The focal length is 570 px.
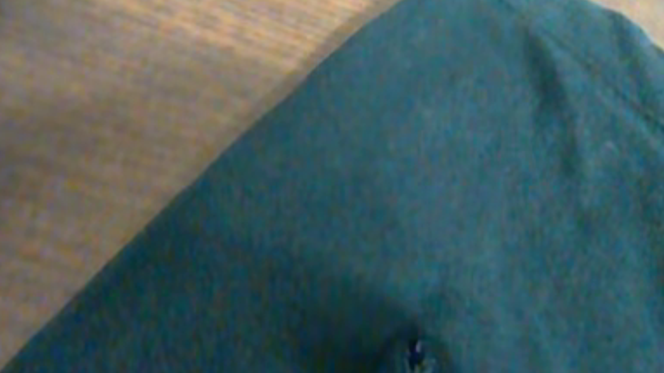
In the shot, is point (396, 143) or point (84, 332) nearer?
point (84, 332)

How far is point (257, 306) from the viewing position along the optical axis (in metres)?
0.109

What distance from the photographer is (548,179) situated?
0.128m

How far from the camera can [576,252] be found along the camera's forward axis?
124 millimetres

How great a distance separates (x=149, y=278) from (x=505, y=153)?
3.13 inches

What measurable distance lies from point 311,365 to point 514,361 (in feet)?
0.138

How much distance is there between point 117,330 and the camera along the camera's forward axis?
0.104m

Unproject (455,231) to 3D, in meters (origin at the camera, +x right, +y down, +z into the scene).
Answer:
(0.027, 0.010, 0.120)

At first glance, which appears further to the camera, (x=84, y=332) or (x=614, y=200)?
(x=614, y=200)

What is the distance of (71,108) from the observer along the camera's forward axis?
0.383 feet

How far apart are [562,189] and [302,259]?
0.063 metres

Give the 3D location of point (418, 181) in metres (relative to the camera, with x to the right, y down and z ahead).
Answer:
(0.019, -0.001, 0.122)

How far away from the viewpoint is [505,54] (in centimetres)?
13.7

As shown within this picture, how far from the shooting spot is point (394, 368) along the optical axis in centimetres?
8.0

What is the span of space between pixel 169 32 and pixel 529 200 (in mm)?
88

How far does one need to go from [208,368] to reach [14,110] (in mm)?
60

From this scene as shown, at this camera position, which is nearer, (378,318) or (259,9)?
(378,318)

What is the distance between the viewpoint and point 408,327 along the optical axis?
112 millimetres

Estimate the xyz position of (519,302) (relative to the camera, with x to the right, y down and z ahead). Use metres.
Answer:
(0.041, 0.025, 0.118)

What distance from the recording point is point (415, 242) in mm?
117

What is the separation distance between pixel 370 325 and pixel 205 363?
0.031 meters
